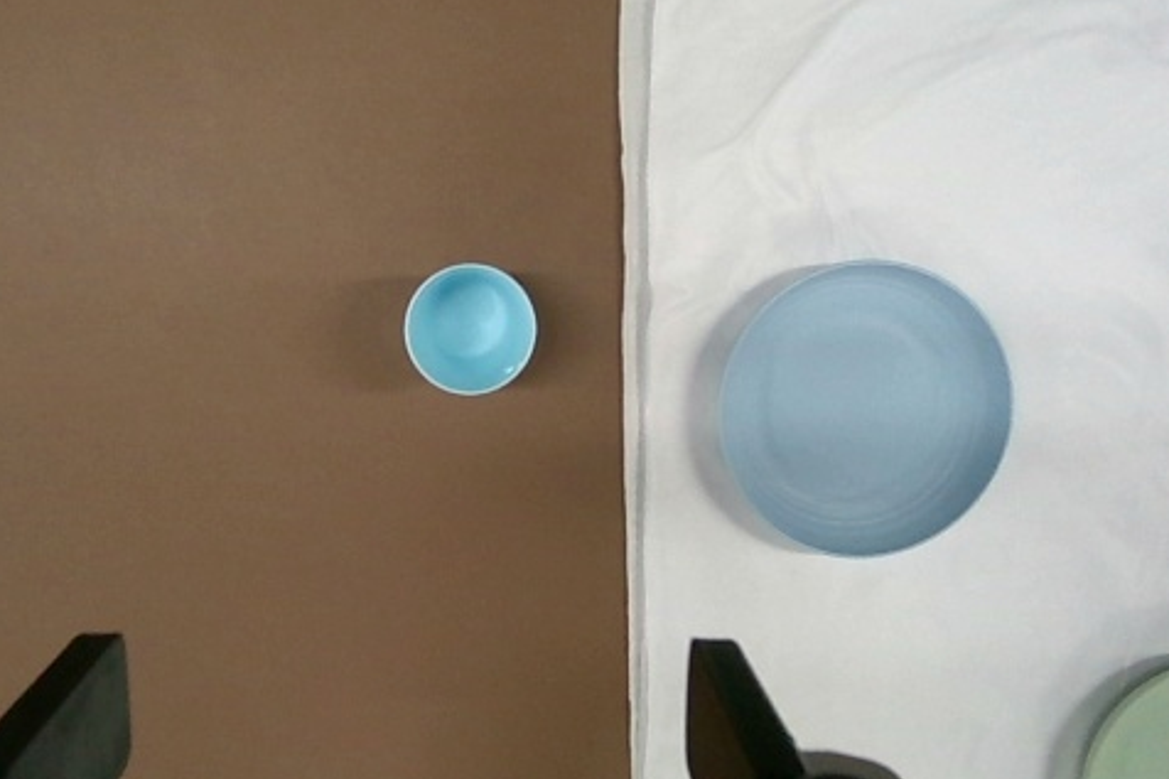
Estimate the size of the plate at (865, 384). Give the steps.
Real size ≈ 19.5 cm
Opposite edges: (865, 261), (865, 554)
Size in the image = 554 - 261 = 293 px
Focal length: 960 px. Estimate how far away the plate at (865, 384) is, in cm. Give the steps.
Distance = focal length × real size / size in the image = 960 × 19.5 / 293 = 63.9 cm
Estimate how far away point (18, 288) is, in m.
0.623
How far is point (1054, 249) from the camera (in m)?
0.635
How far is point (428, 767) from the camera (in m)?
0.655
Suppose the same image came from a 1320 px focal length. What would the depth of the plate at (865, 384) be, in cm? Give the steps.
Distance = focal length × real size / size in the image = 1320 × 19.5 / 293 = 87.8 cm
